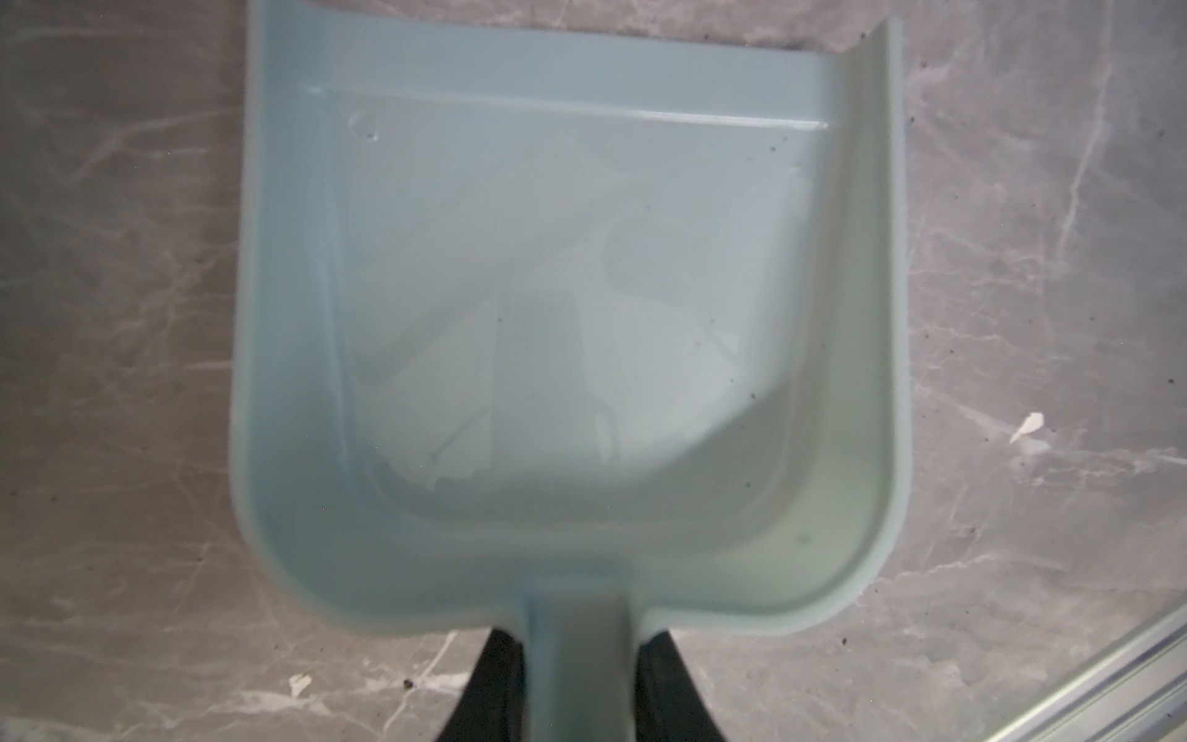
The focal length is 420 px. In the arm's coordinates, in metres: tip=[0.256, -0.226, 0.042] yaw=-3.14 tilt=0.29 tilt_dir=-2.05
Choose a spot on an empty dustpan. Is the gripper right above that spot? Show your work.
Empty dustpan: at (564, 289)
Spot straight below the gripper: (561, 523)
Offset right in the image ≈ 0.000 m
Offset up in the image ≈ 0.065 m
Image right, in the arm's axes = (cos(yaw), sin(yaw)) = (cos(-3.14), sin(-3.14)) = (-1.000, -0.002)
Image up, in the arm's axes = (-sin(yaw), cos(yaw)) = (0.002, -1.000)
Move = offset right × image right + offset up × image up = 0.000 × (-1.000, -0.002) + 0.065 × (0.002, -1.000) = (0.000, -0.065) m
Target = tip + move = (0.256, -0.226) + (0.000, -0.065) = (0.256, -0.291) m
Length of the move = √(0.000² + (-0.065)²) = 0.065 m
Lined up (within 0.02 m)? 0.065 ≥ 0.02, so no
